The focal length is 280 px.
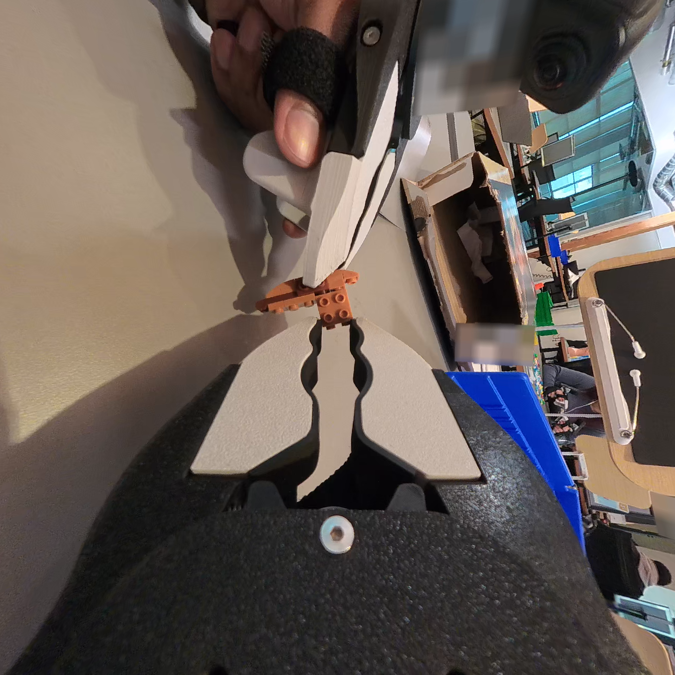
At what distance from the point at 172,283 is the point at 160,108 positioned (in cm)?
8.9

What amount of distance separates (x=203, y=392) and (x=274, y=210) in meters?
0.145

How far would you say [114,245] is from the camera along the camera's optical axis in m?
0.119

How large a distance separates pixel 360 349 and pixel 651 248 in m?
7.512

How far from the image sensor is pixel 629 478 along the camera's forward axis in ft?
1.287

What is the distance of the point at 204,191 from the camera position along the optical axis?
15.3 centimetres

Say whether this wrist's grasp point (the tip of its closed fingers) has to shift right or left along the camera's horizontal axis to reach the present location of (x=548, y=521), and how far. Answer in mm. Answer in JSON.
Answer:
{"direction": "right", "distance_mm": 42}

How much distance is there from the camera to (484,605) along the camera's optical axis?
0.042 meters

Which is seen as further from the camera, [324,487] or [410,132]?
[324,487]

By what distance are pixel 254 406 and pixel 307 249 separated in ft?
0.252

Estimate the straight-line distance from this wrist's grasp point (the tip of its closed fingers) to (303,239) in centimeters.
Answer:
9.0

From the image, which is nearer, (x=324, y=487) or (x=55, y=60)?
(x=55, y=60)

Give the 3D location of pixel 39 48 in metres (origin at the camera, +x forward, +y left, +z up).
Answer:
(0.110, 0.116, 0.112)

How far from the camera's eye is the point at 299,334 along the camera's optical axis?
111 mm

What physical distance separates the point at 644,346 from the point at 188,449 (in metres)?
0.587

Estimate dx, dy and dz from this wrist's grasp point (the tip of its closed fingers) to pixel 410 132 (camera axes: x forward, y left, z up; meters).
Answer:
(0.015, -0.041, 0.107)

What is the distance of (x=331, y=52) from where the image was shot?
10.4cm

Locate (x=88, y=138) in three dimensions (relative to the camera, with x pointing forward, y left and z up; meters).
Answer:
(0.117, 0.103, 0.083)

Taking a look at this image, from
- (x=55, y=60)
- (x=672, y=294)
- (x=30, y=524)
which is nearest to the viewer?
(x=30, y=524)

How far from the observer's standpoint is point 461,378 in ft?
0.792

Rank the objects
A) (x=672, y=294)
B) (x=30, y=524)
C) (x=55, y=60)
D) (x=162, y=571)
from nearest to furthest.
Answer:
(x=162, y=571)
(x=30, y=524)
(x=55, y=60)
(x=672, y=294)

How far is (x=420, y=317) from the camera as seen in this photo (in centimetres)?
33.2

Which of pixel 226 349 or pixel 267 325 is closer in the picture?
pixel 226 349

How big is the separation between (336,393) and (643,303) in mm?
507

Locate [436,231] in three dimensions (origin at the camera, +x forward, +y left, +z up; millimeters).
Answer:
(408, -143, 153)

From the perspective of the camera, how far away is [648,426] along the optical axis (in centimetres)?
39.0

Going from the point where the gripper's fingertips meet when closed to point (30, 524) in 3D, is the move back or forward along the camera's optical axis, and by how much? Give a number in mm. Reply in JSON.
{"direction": "back", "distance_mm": 54}
